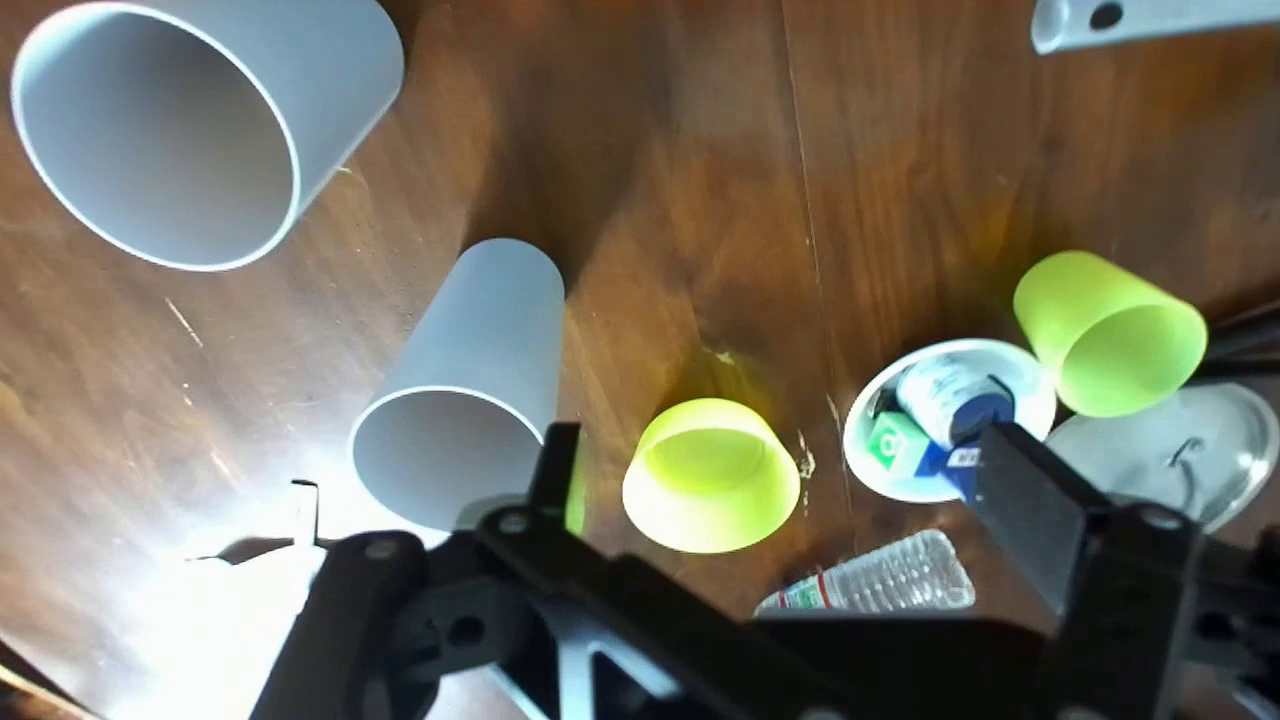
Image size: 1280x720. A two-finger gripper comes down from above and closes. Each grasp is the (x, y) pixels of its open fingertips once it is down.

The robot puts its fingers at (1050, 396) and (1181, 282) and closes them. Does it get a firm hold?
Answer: Yes

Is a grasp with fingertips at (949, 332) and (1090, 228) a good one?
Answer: No

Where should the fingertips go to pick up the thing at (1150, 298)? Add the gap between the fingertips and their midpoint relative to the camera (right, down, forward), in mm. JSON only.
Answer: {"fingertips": [[1035, 388], [1181, 281]], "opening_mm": 90, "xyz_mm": [255, -16, 408]}

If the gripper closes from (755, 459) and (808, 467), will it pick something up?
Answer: Yes

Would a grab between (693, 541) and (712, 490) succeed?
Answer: Yes

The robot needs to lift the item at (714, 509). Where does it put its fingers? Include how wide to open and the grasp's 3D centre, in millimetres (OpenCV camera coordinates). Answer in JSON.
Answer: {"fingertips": [[754, 466], [806, 460]], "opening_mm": 37, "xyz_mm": [95, 69, 519]}

